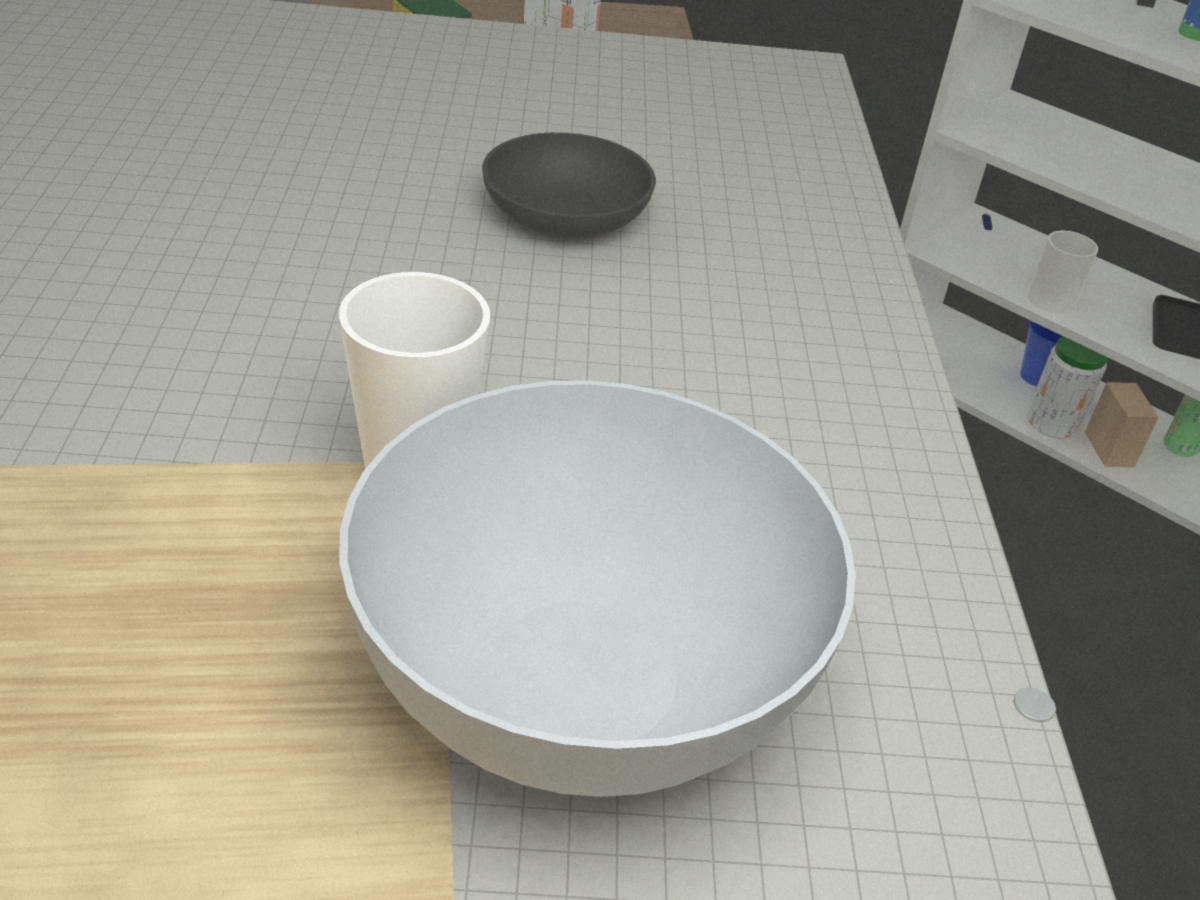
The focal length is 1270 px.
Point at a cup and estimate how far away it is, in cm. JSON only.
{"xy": [410, 327], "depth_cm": 60.3}
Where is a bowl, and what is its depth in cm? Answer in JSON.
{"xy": [568, 183], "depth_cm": 86.9}
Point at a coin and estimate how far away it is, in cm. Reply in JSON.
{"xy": [1034, 704], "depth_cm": 55.8}
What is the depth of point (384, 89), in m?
0.97
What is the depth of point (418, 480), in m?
0.55
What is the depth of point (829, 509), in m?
0.52
